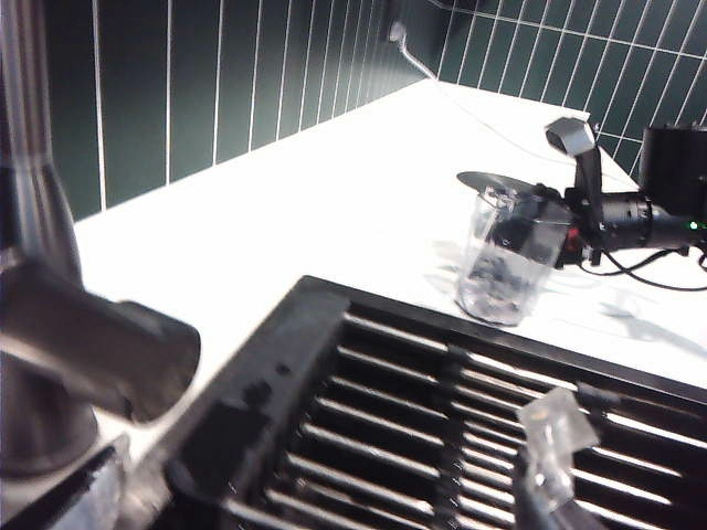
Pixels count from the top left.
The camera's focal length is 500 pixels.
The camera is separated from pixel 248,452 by 10.2 in.
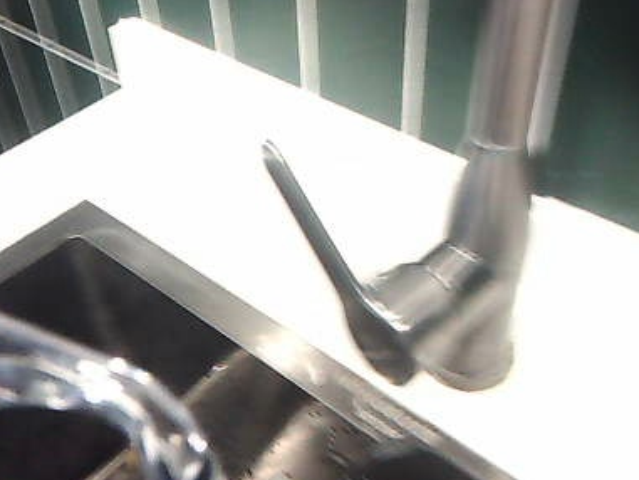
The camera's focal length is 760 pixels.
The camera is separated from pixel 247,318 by 16.7 in.
